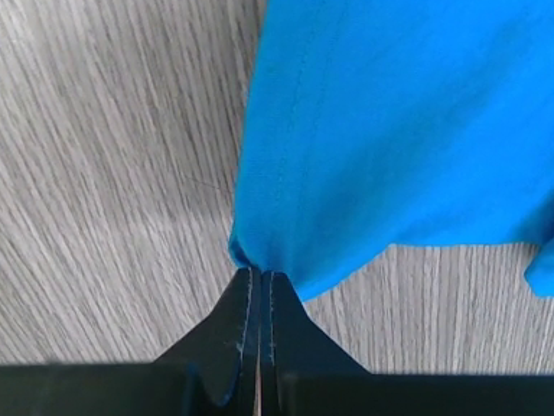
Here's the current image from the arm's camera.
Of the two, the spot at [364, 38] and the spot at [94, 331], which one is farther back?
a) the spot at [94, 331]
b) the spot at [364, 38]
a)
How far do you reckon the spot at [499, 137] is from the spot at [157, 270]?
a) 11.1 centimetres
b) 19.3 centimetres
a)
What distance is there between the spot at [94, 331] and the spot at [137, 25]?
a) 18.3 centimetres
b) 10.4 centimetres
b)
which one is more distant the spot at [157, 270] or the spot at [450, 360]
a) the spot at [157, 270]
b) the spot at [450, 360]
b)
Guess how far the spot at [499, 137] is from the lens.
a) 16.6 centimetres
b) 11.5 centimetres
a)
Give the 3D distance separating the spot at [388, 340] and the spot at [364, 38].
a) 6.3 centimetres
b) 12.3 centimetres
b)
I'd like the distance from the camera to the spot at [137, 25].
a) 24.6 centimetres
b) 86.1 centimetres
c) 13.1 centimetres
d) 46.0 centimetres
c)
